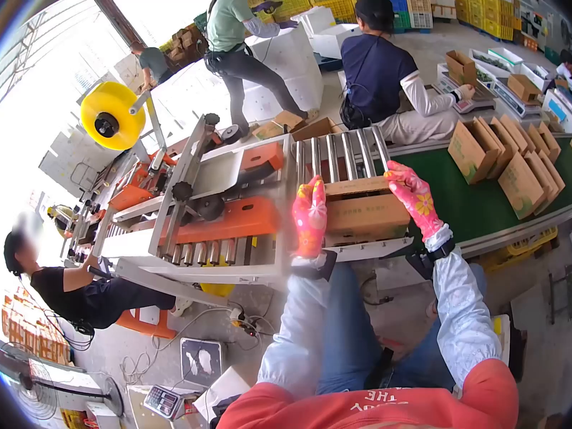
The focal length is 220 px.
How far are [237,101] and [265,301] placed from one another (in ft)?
4.59

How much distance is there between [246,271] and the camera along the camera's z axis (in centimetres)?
57.7

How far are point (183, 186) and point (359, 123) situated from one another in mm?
876

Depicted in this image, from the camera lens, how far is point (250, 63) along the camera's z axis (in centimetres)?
118.1

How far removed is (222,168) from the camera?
0.61 m

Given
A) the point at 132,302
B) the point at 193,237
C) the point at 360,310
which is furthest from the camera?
the point at 132,302

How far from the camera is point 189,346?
3.275ft

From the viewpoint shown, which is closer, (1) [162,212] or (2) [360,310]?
(1) [162,212]

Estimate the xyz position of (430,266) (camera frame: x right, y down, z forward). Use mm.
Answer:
(283, 103, 355)

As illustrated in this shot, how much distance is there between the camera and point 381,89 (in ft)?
2.63

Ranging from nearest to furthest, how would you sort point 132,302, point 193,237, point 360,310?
point 360,310 → point 193,237 → point 132,302

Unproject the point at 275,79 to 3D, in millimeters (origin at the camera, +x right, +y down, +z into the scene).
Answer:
(-79, -915, 1291)

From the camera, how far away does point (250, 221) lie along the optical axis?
590 millimetres

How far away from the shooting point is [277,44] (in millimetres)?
1181

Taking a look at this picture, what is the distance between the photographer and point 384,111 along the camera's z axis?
917mm

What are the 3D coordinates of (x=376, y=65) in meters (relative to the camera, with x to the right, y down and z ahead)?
(0.377, -0.639, 0.719)

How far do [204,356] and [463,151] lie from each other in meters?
1.51

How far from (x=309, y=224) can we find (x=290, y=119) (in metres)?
0.99

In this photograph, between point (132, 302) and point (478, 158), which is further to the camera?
point (132, 302)

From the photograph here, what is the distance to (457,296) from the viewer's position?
0.972ft

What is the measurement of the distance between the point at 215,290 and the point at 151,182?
2.004 feet

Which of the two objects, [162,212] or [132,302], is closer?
[162,212]

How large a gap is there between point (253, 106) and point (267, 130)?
0.69m
